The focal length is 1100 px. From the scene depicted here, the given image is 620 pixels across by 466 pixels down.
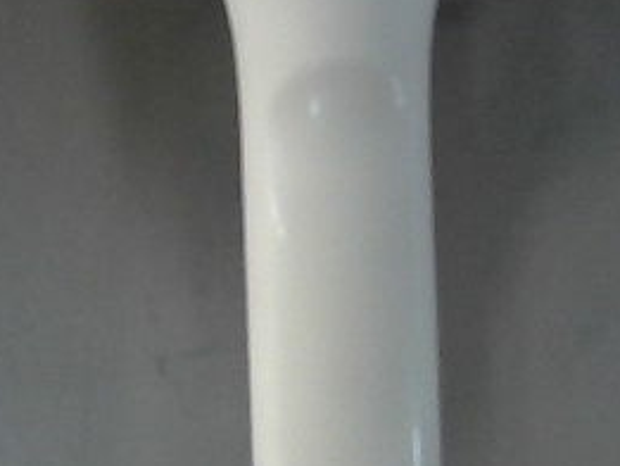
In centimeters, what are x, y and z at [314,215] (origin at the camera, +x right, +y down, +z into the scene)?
(0.1, -0.2, 12.6)

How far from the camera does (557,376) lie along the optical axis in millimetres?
207

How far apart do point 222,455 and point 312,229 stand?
81 mm

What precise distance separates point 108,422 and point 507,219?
7.8cm

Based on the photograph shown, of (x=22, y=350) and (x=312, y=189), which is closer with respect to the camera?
(x=312, y=189)

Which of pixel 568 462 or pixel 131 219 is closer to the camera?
pixel 131 219

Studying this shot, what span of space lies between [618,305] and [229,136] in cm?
8.0

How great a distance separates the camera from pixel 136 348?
0.612 ft

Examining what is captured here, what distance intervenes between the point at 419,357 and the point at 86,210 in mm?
71

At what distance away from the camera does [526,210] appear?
196mm

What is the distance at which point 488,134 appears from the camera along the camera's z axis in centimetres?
19.1

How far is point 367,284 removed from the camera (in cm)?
12.7

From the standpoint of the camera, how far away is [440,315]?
0.198 m

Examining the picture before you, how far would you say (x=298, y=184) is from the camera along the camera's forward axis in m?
0.126

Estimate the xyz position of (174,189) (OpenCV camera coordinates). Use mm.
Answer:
(-22, -7, 181)

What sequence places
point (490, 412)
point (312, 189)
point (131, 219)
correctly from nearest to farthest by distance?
point (312, 189), point (131, 219), point (490, 412)

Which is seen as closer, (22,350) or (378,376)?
(378,376)

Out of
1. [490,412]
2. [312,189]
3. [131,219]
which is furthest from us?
[490,412]

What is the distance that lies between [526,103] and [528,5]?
1.7 cm

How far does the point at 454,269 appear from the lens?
19.6cm

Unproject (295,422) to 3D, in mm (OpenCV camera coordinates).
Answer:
(-2, 22, 129)

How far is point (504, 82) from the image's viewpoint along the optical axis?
0.189 m

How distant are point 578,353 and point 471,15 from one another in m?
0.067
